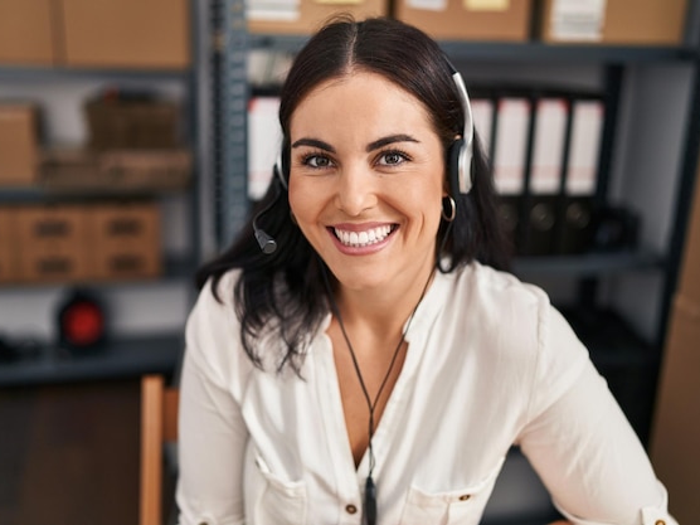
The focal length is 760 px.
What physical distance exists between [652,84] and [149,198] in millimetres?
1803

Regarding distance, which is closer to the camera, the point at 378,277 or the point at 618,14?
the point at 378,277

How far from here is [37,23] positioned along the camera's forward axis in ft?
8.17

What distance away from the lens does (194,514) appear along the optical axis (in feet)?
3.84

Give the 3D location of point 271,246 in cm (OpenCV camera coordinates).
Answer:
(-11, -2, 107)

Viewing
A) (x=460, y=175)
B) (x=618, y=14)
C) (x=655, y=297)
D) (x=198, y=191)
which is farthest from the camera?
(x=198, y=191)

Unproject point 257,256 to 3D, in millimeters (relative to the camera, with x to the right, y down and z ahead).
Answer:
(-148, -10, 1218)

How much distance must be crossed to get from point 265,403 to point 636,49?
54.2 inches

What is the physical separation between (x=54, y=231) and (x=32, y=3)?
2.54 ft

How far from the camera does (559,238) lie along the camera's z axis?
6.91 feet

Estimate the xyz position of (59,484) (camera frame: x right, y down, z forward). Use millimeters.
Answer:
(-894, 683, 2331)

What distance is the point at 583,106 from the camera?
1.98m

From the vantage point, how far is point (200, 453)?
1.16 metres

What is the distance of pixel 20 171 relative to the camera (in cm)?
268

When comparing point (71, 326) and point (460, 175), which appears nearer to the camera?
point (460, 175)

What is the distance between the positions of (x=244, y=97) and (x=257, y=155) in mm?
148

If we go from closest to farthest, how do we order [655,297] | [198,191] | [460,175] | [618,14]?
[460,175] → [618,14] → [655,297] → [198,191]

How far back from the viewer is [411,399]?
1126 mm

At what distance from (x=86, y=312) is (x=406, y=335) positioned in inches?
82.2

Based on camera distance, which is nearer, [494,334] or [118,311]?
[494,334]

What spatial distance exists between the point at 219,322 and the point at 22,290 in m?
2.20

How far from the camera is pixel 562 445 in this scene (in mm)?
1075

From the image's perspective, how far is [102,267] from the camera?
9.19ft
